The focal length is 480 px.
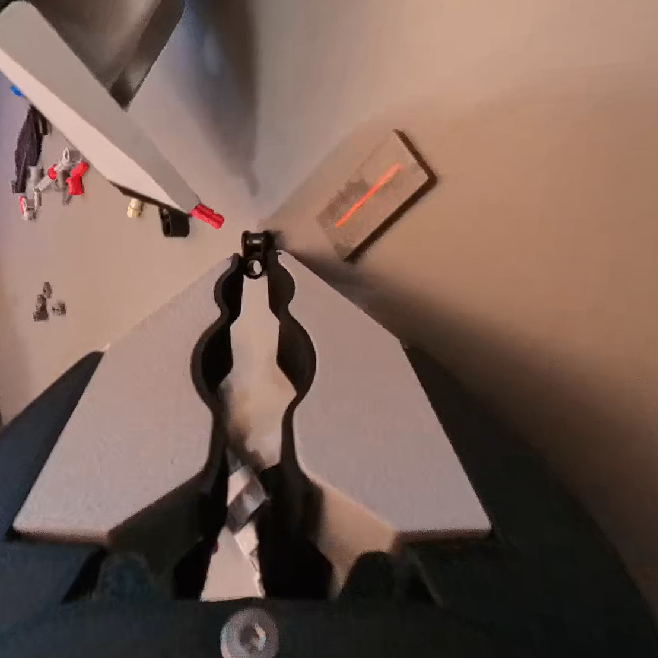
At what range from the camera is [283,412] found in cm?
16.2

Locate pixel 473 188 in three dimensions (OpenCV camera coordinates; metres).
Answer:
(0.030, -0.031, 0.110)

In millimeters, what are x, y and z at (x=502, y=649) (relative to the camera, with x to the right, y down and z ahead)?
(17, 32, 53)

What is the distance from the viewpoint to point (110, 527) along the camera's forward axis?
61 mm

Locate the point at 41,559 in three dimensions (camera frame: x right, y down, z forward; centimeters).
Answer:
(-3.7, 2.9, 5.6)

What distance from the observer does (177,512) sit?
0.07 metres

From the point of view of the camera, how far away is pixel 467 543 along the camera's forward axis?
0.07 m

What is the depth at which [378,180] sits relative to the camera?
0.12 meters

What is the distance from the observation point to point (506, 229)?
0.353 ft

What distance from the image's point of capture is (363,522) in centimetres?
6.7

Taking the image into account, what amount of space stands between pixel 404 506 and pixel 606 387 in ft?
0.18

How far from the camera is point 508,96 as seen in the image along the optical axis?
10.3cm

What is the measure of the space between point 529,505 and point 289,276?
2.74 inches

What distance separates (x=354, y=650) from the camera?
0.05 metres
